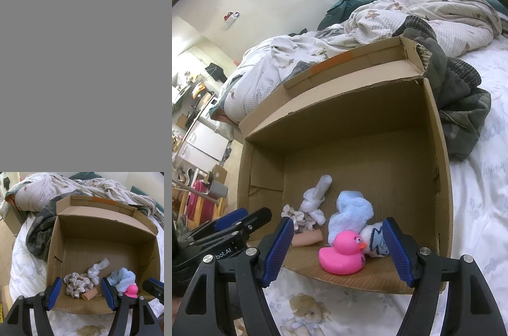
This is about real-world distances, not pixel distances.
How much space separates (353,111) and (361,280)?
0.176m

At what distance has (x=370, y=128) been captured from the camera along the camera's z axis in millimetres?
216

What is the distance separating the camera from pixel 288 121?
0.640 feet

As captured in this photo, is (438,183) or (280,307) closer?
(438,183)

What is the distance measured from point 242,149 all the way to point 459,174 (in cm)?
229.9

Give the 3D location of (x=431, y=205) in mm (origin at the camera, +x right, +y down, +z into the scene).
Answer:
(116, 45, 172)

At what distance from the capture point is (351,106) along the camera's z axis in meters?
0.166

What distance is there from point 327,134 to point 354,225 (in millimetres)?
144

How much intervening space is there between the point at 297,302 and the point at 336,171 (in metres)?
0.237

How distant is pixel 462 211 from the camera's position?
154mm

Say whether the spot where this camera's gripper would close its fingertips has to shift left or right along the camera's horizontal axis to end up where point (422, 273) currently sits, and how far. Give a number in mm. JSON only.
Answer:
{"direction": "right", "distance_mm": 40}

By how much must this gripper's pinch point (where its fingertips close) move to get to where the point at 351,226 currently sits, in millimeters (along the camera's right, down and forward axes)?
(11, 13, 25)

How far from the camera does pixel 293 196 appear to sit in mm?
287

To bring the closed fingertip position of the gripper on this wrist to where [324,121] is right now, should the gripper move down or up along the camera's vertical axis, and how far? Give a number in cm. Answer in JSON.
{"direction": "up", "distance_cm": 10.6}

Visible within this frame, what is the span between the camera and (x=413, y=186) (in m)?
0.190

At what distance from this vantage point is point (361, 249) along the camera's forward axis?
5.50 inches

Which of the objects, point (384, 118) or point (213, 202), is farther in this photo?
point (213, 202)

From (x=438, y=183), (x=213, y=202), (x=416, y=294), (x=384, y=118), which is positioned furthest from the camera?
(x=213, y=202)

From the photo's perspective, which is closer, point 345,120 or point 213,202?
point 345,120

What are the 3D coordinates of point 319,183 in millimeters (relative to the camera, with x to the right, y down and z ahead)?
(-30, 23, 229)

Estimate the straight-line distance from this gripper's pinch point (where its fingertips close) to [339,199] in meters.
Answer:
0.055

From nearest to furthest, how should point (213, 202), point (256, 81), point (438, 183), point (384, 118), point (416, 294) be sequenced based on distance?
point (416, 294)
point (438, 183)
point (384, 118)
point (256, 81)
point (213, 202)

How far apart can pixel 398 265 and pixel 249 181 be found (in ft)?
0.832

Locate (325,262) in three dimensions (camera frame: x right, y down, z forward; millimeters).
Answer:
(-14, 92, 134)

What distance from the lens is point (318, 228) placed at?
9.51 inches

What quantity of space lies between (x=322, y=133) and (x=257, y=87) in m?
0.380

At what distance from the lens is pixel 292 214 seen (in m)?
0.246
